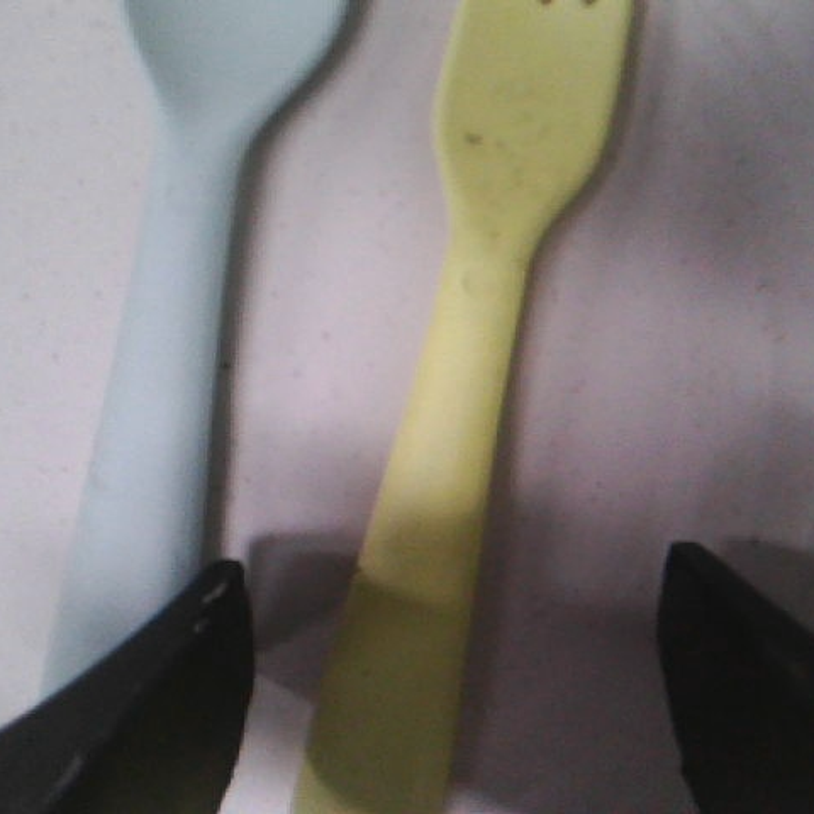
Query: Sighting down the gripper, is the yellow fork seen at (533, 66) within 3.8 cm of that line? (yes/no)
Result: no
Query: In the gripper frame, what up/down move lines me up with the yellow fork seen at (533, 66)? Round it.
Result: up: 3 in
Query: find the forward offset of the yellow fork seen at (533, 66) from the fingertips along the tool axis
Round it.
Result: approx. 1 in
